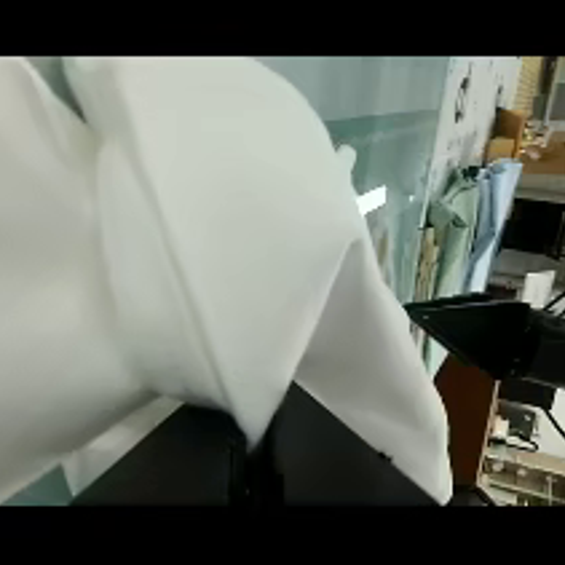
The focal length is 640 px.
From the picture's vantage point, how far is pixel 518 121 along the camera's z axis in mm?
1215

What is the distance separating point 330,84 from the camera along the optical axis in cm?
39.7

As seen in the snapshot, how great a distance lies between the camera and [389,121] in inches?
21.15

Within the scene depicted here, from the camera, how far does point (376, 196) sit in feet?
1.82

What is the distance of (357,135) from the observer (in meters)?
0.47

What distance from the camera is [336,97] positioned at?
41.1cm

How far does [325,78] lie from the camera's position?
38.7cm

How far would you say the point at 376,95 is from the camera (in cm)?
48.6
